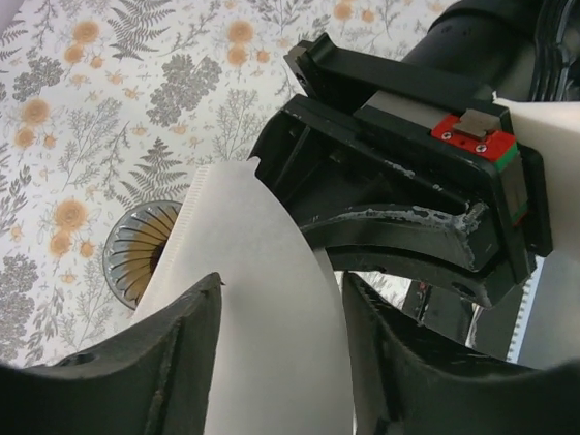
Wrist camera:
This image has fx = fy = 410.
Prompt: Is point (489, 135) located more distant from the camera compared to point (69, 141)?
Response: No

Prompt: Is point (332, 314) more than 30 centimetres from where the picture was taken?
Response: No

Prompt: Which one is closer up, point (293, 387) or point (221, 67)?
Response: Point (293, 387)

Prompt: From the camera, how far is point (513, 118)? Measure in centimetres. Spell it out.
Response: Ten centimetres

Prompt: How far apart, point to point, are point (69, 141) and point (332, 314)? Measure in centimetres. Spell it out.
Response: Fifty-eight centimetres

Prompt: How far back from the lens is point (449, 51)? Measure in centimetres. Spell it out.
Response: Thirteen centimetres

